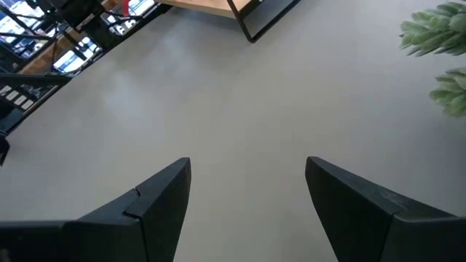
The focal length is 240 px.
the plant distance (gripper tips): 0.086 m
